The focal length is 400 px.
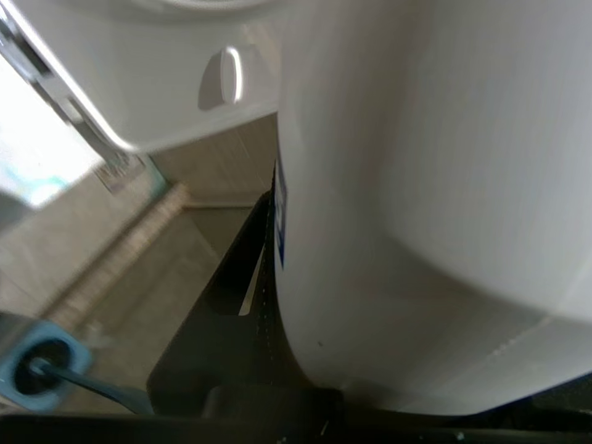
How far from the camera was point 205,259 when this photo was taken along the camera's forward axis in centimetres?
99.8

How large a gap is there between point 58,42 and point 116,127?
0.249 ft

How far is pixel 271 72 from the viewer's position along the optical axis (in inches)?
11.30

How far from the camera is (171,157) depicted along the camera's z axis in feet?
2.834

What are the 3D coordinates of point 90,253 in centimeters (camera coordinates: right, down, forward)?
(-40.6, 6.3, 81.5)

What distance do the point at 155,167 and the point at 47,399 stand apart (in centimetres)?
50.2

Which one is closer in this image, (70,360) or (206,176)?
(70,360)

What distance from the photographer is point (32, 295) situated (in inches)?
28.74

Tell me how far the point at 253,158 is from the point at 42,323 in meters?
0.432

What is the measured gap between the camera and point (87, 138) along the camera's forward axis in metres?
0.389

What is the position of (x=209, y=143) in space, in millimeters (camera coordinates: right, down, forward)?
(-167, -154, 790)

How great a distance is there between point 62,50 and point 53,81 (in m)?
0.036

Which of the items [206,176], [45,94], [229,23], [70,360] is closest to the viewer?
[229,23]

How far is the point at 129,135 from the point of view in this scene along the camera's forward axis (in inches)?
14.45

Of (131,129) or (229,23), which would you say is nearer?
(229,23)

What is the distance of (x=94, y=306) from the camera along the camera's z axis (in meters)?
0.771

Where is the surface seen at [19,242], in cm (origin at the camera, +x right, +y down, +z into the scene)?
(-47.2, 3.4, 71.2)

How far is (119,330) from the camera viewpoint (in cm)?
80.8

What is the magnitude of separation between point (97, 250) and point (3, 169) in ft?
1.703

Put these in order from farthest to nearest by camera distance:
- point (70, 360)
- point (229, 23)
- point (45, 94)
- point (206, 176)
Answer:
point (206, 176)
point (70, 360)
point (45, 94)
point (229, 23)

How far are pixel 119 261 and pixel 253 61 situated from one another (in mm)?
650

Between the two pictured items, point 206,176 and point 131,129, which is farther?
point 206,176

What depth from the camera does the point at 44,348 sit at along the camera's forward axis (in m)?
0.603
